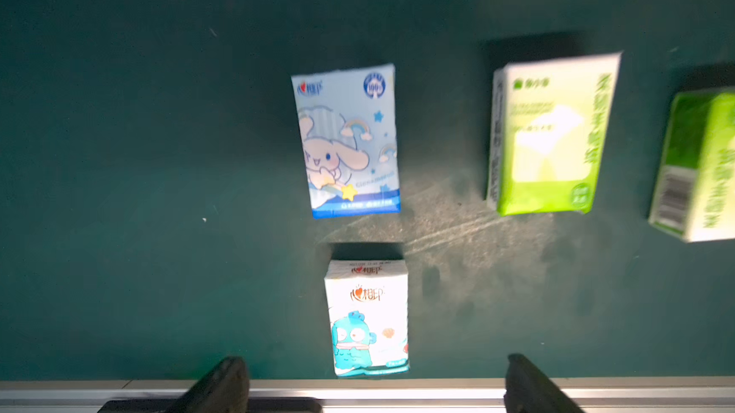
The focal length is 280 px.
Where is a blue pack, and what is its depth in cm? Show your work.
Pixel: (346, 102)
Opposite edges: (303, 149), (395, 138)
Span in pixels = √((395 − 303)² + (149 − 138)²) = 93 px
Actual span ≈ 5.0 cm
Distance from the camera = focal length × actual span ÷ span in pixels = 280 × 5.0 ÷ 93 = 15.1 cm
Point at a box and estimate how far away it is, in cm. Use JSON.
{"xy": [552, 100], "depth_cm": 14.0}
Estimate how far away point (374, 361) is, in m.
0.192
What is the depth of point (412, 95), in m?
0.167
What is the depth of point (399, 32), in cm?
15.7
